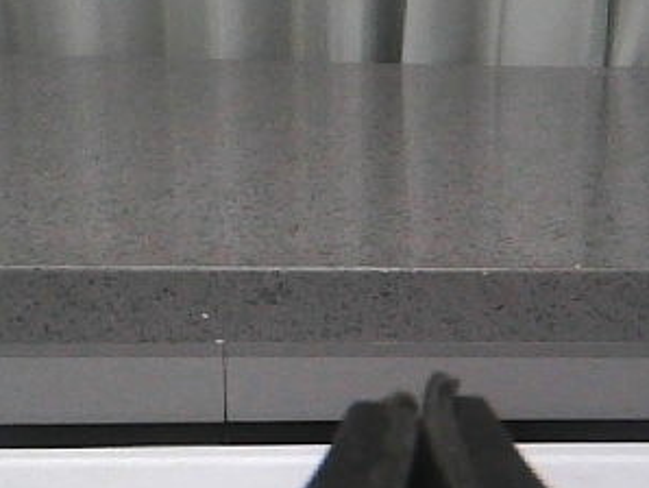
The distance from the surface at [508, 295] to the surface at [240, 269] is 13.0 cm.
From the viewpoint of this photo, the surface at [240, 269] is 51.8 cm away.
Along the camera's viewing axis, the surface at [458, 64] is 113.1 cm out.
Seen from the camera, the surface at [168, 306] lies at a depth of 52.5 cm.
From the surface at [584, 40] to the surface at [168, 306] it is 71.9 cm.
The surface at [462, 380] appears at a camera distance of 53.9 cm.
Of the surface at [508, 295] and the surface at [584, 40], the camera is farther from the surface at [584, 40].
